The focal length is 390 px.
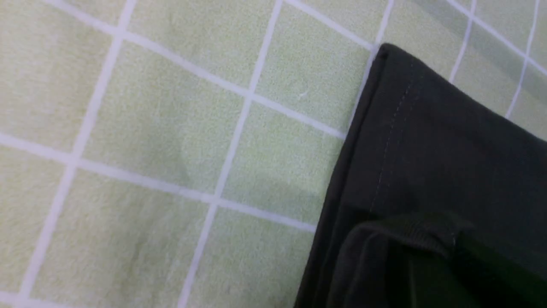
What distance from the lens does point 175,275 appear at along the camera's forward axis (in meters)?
0.12

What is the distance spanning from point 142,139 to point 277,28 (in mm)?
63

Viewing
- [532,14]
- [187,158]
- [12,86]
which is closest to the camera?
[12,86]

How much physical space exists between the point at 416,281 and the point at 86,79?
0.332 feet

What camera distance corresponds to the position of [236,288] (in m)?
0.14

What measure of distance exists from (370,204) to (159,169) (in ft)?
0.27

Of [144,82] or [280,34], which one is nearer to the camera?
[144,82]

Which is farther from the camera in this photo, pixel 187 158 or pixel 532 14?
pixel 532 14

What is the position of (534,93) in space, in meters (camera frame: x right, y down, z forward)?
(0.140, -0.035, 0.209)

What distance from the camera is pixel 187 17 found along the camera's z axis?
125 millimetres

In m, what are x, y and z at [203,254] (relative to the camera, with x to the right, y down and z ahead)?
(-0.024, 0.032, 0.130)

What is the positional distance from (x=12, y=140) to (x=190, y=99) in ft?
0.17

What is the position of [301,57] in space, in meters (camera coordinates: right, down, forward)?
(0.010, -0.038, 0.145)

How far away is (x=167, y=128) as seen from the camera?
0.12 m

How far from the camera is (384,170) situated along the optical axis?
15.1 centimetres

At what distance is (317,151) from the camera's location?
15.0cm

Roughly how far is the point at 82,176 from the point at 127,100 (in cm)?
2.5

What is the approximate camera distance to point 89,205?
111 millimetres

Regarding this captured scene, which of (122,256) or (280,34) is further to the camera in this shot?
(280,34)

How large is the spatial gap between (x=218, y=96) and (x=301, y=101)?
0.03m

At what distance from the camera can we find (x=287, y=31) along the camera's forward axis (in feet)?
0.47

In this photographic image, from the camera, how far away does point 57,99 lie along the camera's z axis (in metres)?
0.11

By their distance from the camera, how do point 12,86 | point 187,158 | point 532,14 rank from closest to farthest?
point 12,86, point 187,158, point 532,14
